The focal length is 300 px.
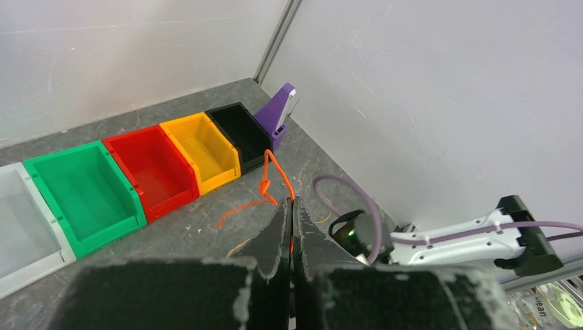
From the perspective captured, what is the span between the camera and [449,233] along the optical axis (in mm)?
440

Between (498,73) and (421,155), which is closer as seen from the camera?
(498,73)

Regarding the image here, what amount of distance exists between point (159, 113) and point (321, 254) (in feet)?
2.628

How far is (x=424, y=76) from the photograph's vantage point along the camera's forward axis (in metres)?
0.769

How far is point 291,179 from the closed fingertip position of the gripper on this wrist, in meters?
0.707

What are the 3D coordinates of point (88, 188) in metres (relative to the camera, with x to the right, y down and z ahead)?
(-0.412, 0.045, 0.582)

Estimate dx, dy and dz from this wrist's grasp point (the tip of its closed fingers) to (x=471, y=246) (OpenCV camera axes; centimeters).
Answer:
(25.5, 9.7, 27.3)

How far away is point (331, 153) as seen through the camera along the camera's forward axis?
104.1cm

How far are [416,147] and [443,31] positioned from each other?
311 millimetres

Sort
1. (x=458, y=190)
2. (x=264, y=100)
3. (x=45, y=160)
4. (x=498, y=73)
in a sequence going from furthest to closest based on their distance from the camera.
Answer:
(x=264, y=100) > (x=458, y=190) > (x=498, y=73) > (x=45, y=160)

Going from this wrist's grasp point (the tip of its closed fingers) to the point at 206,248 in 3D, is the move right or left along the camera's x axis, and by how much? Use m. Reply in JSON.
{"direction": "left", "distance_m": 0.187}

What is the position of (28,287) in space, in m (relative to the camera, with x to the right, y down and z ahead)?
(-0.420, 0.191, 0.461)

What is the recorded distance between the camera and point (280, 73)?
1.031 metres

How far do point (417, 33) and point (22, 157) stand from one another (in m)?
0.907

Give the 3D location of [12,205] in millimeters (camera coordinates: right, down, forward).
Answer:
(-492, 69, 509)

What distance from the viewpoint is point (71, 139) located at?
0.626m

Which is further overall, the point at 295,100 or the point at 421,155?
the point at 295,100

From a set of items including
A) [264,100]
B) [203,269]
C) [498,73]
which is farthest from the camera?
[264,100]

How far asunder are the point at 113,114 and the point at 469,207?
976 mm

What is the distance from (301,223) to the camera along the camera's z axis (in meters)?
0.107

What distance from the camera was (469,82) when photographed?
0.718m

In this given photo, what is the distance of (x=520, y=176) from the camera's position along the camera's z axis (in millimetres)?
735

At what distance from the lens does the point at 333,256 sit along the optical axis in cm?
7.9

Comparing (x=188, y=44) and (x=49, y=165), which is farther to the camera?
(x=188, y=44)

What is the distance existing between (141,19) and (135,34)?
0.114 ft

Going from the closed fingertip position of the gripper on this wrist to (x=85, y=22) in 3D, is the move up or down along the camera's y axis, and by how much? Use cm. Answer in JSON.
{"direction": "up", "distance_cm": 26.7}

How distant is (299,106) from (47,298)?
0.817m
